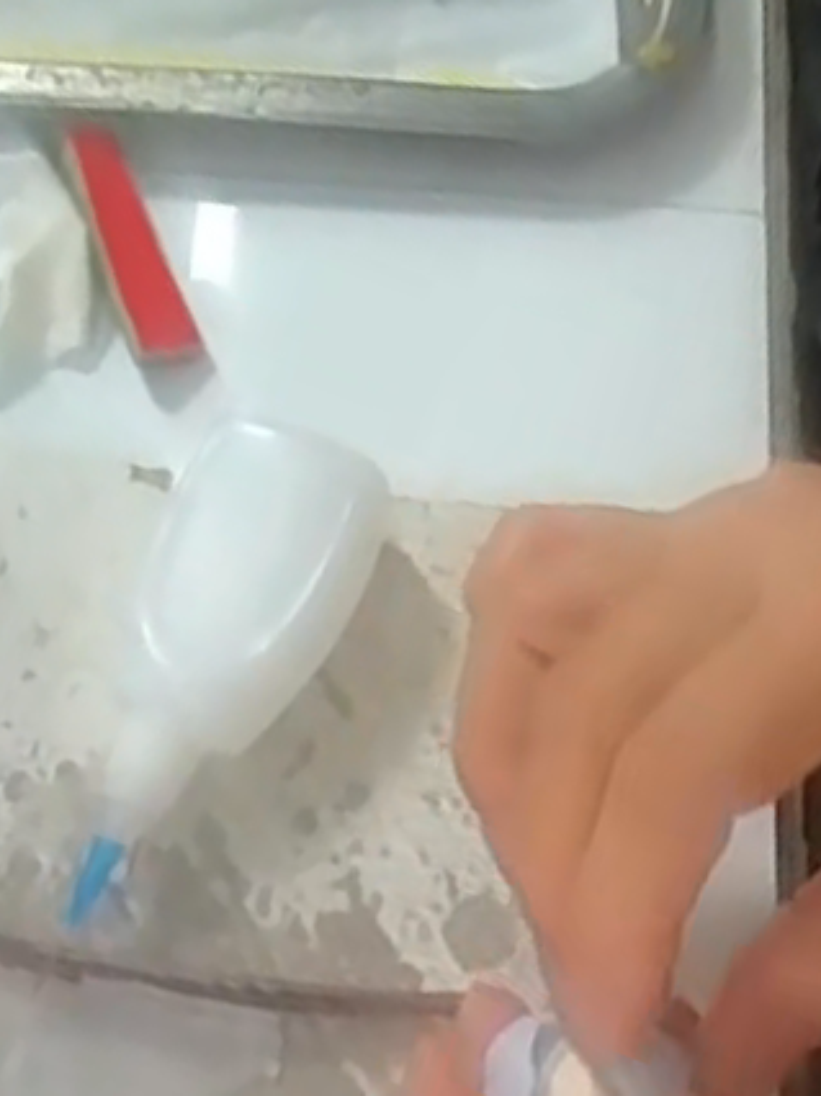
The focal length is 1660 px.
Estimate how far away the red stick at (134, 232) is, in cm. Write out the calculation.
Edges: (82, 123), (174, 363)
Real span ~ 5.9 cm
Span in pixels = sqrt((174 - 82)**2 + (363 - 123)**2) = 257 px
Depth = focal length * real span / span in pixels = 1660 * 5.9 / 257 = 38.1 cm
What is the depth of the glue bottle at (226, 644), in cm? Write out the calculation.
Edges: (274, 425), (78, 929)
Real span ~ 10.7 cm
Span in pixels = sqrt((274 - 78)**2 + (929 - 425)**2) = 541 px
Depth = focal length * real span / span in pixels = 1660 * 10.7 / 541 = 32.8 cm
